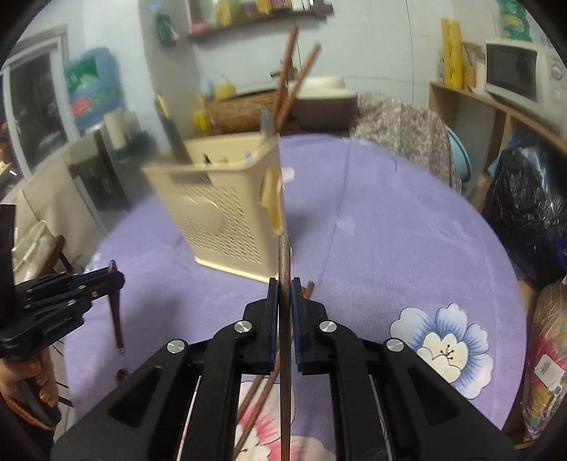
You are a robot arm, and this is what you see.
Relative to the camera, the surface at (246, 325) sits at a depth of 7.7 cm.
The camera sees the surface at (183, 241) at a depth of 32.9 cm.
As for the surface at (431, 111) and the surface at (166, 301), the farther away is the surface at (431, 111).
The image puts the surface at (323, 412) at a depth of 13.8 cm.
The segment joining the surface at (369, 262) and the surface at (166, 301) has a length of 26.7 cm.
The depth of the surface at (363, 269) is 24.7 cm.
Measured from the camera, the surface at (369, 262) is 25.3 cm away.
The direct distance between the surface at (363, 269) and the surface at (431, 111) works out to 69.5 cm.
